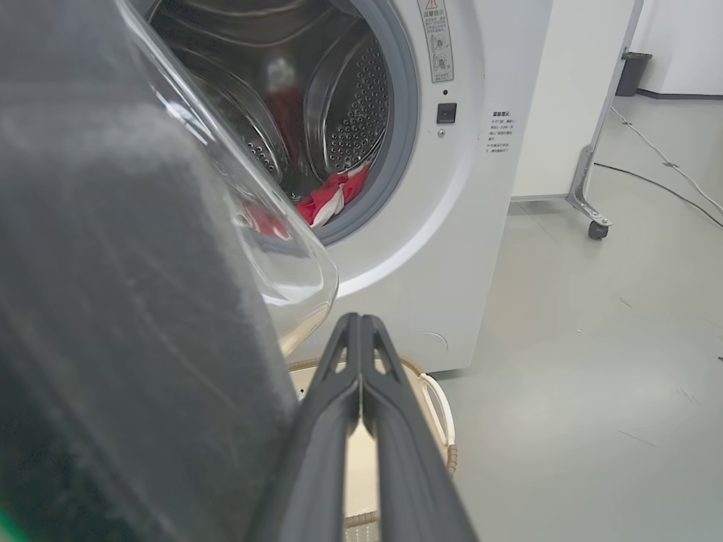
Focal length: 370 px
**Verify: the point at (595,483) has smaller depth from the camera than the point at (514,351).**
Yes

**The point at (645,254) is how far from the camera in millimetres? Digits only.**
947

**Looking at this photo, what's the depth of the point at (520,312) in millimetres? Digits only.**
777

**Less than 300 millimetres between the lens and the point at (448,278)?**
No

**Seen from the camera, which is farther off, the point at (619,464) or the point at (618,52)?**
point at (618,52)

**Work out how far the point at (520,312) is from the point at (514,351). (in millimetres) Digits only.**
120

